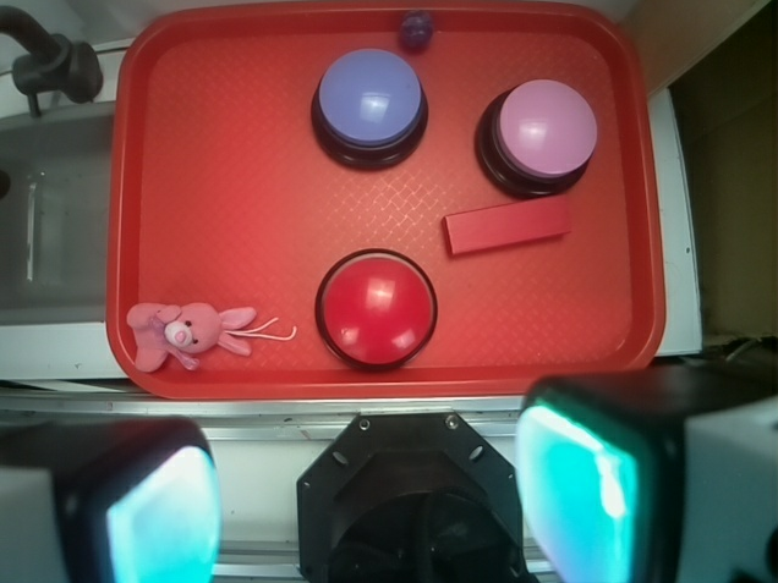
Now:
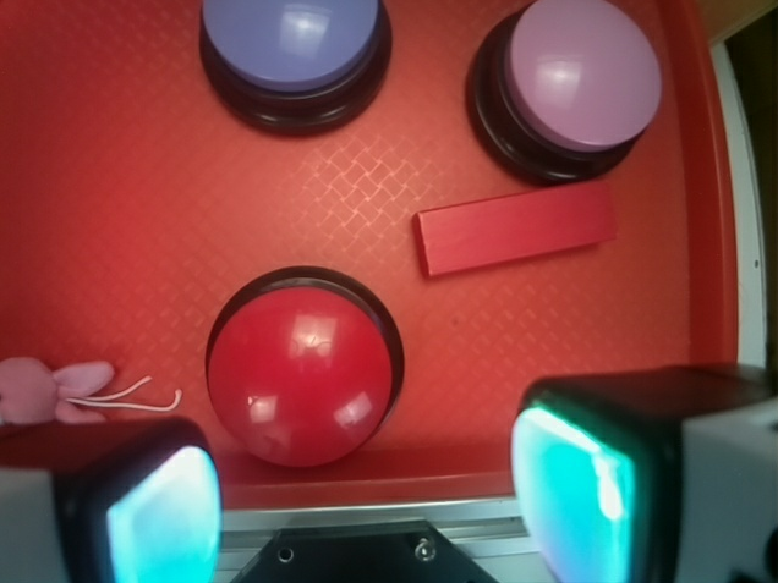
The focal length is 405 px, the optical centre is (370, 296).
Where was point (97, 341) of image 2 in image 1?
[244, 296]
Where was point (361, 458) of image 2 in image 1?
[410, 371]
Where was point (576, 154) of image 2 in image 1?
[544, 179]
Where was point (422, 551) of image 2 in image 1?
[450, 423]
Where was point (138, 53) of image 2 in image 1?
[270, 118]
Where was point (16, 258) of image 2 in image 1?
[191, 244]
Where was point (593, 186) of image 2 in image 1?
[556, 198]
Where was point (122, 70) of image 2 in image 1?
[260, 128]
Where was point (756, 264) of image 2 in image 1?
[688, 250]
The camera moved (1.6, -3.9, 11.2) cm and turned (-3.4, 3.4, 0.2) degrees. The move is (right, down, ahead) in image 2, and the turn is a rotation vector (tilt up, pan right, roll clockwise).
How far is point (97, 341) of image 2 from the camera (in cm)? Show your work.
Same point in image 1: (244, 296)
Lens distortion: too large to triangulate
Depth ~ 18.3 cm
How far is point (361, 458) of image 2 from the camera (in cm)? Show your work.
Same point in image 1: (410, 371)
Lens distortion: small
With the camera's turn undone = (410, 371) rotated by (3.4, -3.4, -0.2) degrees = (386, 346)
Parallax in y = 346 - 458 = -112 px
Pixels from centre = 346 - 296 = 50 px
Depth = (focal length * move down - pixels from centre * move ahead) / parallax = (405 * (-3.9) - 50 * 11.2) / (-112) = (-1579.5 - 560) / (-112) = -2139.5 / (-112) = 19.1 cm
